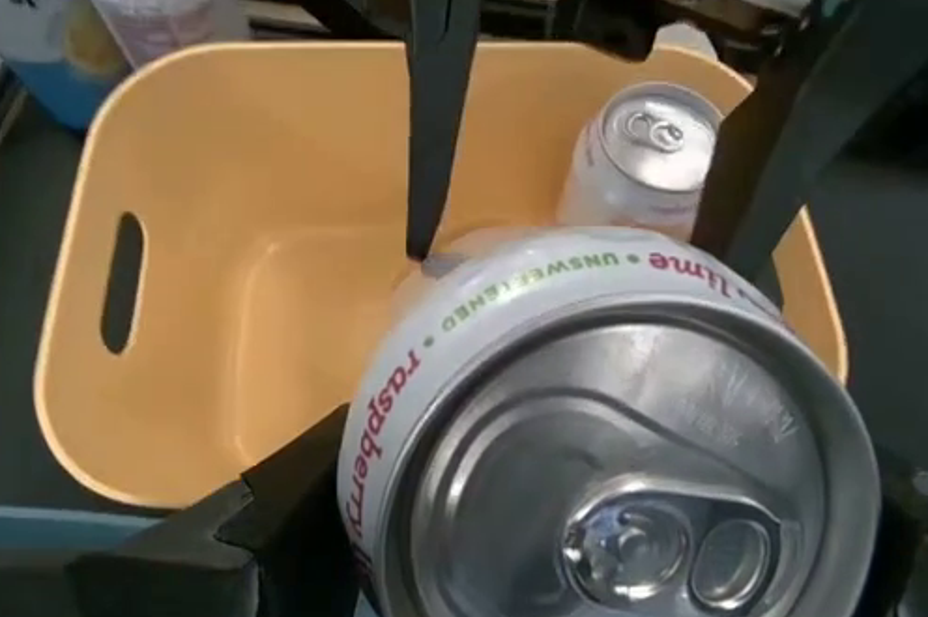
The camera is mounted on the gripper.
(1) What forward advance puts the fingertips level with the orange bin at column 246, row 146?
Solution: 8in
(2) Is it an upward or downward move in the gripper's image to point at the blue can at column 38, row 23?
Solution: up
(3) From the wrist camera, does the orange bin at column 246, row 146 show up left or right of the gripper?
Solution: left
(4) For the next grasp on the blue can at column 38, row 23, shift left or shift right?
Solution: left
(5) What's the forward offset of the blue can at column 38, row 23 from the fingertips along the tool axis?
Solution: 9in
